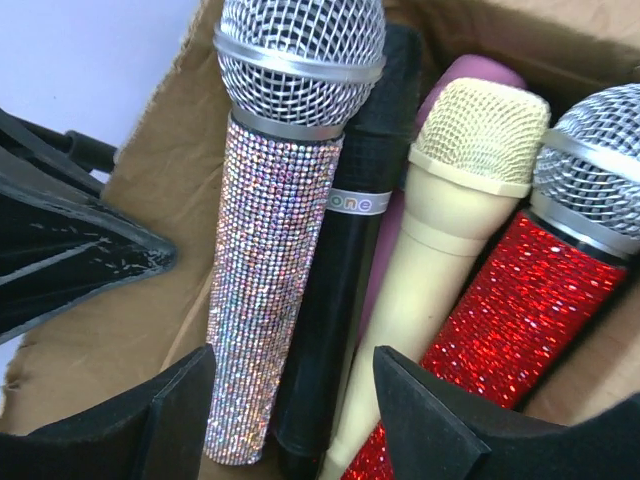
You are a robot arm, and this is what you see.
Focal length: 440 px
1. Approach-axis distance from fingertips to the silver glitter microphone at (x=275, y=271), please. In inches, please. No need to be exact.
1 inch.
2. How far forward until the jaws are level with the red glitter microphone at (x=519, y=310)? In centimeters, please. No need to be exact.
About 1 centimeter, forward only.
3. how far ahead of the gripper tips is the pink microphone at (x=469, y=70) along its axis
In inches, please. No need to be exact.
Approximately 3 inches.
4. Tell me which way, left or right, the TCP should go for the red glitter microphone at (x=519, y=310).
Right.
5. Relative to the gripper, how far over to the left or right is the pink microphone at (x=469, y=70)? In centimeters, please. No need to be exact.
It comes to 7 centimeters right.
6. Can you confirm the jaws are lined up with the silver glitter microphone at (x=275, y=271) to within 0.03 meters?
Yes.
